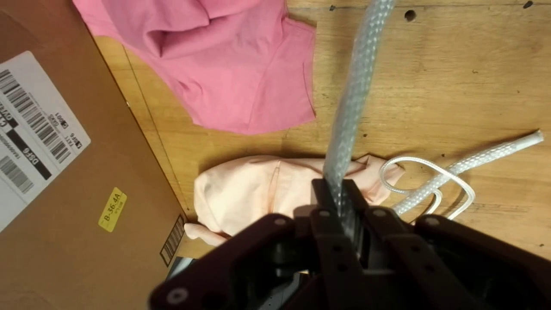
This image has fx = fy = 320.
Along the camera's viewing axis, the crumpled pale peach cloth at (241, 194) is 402 millimetres out.
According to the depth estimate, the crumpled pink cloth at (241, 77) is 342 millimetres from the camera.
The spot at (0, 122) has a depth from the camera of 254 millimetres.
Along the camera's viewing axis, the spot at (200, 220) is 504 millimetres out.
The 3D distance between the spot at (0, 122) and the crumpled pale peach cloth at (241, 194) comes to 243 millimetres.
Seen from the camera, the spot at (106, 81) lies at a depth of 370 millimetres.
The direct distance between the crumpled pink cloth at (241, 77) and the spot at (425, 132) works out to 215 millimetres.
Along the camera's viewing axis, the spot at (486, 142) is 350 millimetres out.
